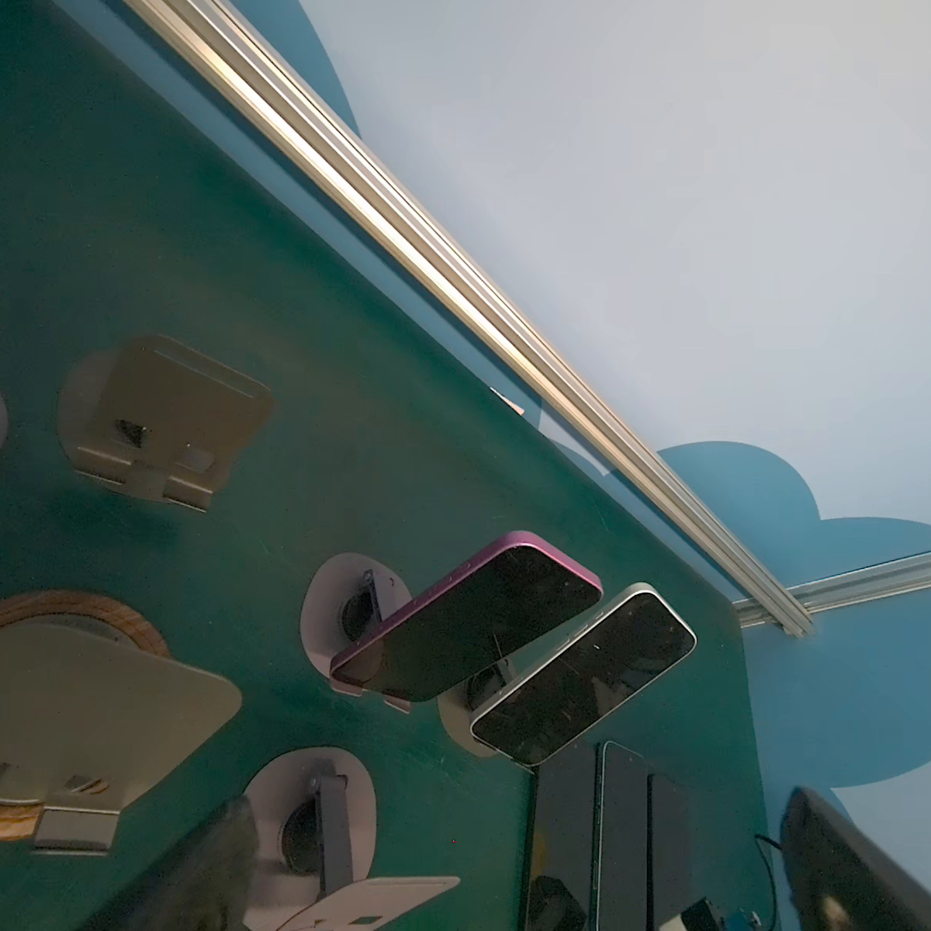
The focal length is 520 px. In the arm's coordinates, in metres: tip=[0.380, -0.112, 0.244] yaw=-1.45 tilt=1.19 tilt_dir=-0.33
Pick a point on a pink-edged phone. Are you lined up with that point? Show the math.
Pink-edged phone: at (517, 590)
Where the gripper would land if lowered straight down: (127, 837)
Error right in the picture ≈ 0.088 m
Error up in the picture ≈ 0.090 m
Picture right, in the arm's axes = (cos(yaw), sin(yaw)) = (cos(-1.45), sin(-1.45)) = (0.121, -0.993)
Picture up, in the arm's axes = (-sin(yaw), cos(yaw)) = (0.993, 0.121)
Move = error right × picture right + error up × picture up = 0.088 × (0.121, -0.993) + 0.090 × (0.993, 0.121) = (0.100, -0.076) m
New position = tip + move = (0.380, -0.112) + (0.100, -0.076) = (0.480, -0.188) m
Length of the move = √(0.100² + (-0.076)²) = 0.126 m
Lined up (within 0.02 m)? 0.126 ≥ 0.02, so no
